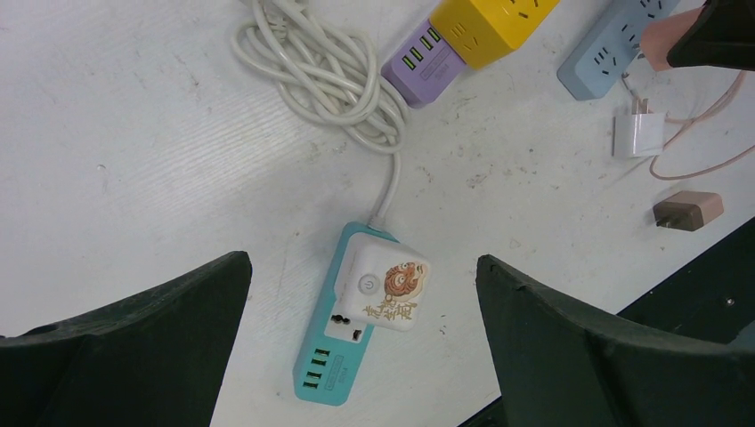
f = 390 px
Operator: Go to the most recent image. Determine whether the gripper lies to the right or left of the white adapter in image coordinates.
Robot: Left.
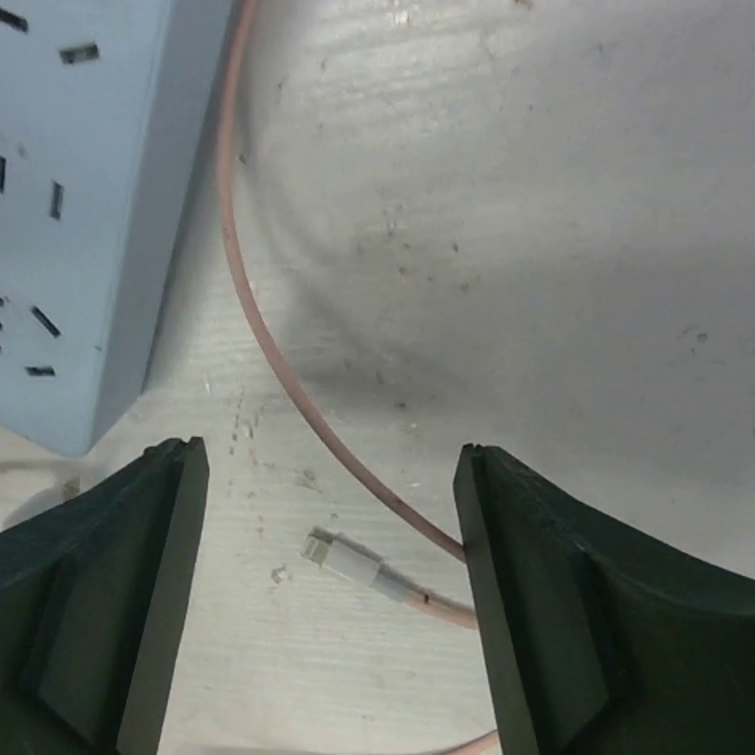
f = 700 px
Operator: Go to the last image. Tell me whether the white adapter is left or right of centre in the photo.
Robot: Left.
